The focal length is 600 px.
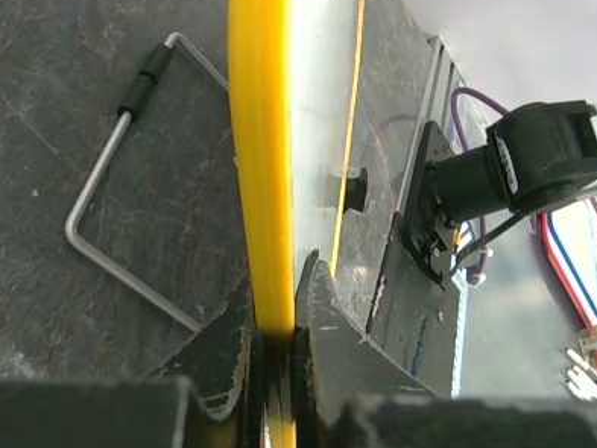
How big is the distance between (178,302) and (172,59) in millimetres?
138

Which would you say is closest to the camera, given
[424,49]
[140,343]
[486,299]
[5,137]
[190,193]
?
[5,137]

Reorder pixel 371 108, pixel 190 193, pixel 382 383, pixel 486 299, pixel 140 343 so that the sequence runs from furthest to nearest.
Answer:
pixel 486 299
pixel 371 108
pixel 190 193
pixel 140 343
pixel 382 383

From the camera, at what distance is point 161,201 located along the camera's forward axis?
29.0 centimetres

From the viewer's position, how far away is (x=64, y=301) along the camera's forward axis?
0.232 meters

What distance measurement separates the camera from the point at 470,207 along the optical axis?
0.545m

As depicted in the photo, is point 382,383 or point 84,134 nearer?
point 382,383

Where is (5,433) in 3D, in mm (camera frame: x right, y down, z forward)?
(-16, 11, 32)

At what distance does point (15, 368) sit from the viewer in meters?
0.210

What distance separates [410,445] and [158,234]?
261 millimetres

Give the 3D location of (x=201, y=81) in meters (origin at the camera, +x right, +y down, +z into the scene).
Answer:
(-0.057, -0.083, 0.343)

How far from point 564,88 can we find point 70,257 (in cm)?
76.0

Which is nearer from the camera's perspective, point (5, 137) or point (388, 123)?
point (5, 137)

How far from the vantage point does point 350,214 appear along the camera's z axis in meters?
0.443

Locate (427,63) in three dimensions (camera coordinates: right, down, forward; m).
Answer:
(0.156, -0.195, 0.715)

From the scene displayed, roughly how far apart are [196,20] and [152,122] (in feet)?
0.306

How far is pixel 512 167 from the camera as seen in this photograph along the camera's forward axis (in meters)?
0.485

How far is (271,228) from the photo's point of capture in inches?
3.14

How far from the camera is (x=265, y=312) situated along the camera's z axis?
9.5cm

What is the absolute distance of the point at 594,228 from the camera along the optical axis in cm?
119.6

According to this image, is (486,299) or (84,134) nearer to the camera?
(84,134)

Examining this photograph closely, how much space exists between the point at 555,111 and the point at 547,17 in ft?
1.109

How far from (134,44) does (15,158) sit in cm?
10.4
